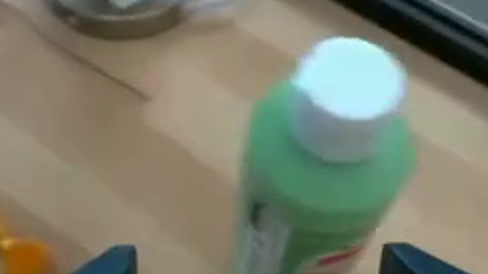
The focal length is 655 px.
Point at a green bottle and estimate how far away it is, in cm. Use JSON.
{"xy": [316, 193], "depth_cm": 18.0}
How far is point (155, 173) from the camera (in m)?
0.337
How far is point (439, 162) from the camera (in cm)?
34.4
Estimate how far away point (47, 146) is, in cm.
34.3
